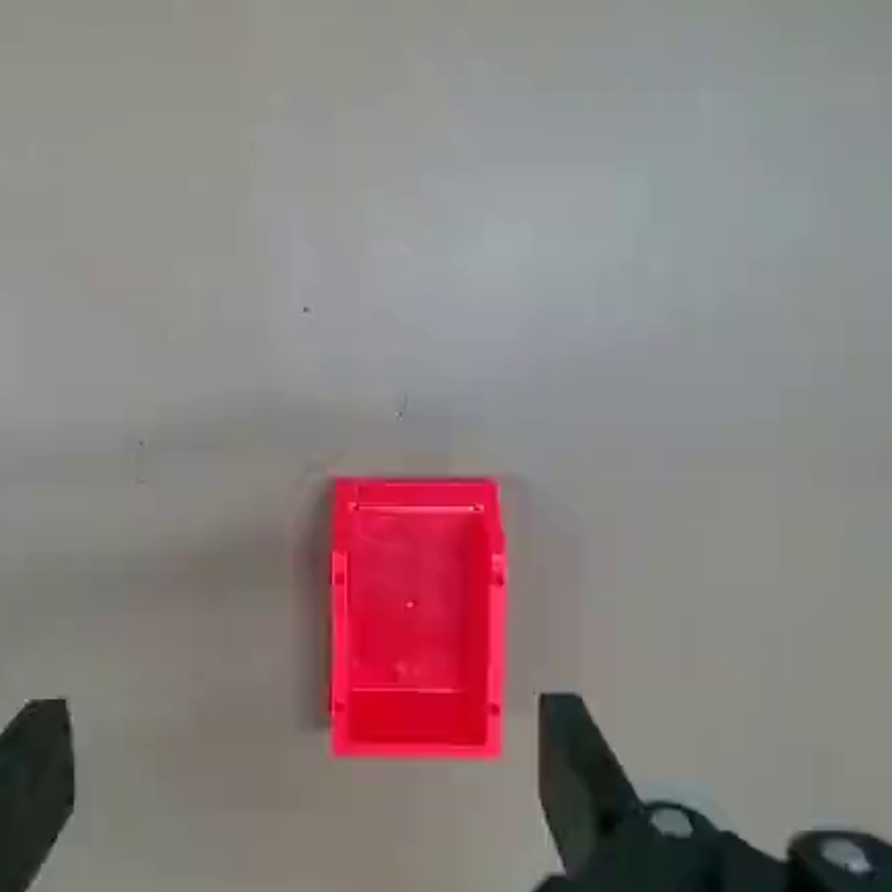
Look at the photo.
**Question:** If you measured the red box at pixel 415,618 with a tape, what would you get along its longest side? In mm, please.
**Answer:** 188

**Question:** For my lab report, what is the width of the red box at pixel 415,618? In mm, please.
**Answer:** 113

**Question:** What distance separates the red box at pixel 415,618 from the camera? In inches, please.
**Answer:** 22.8

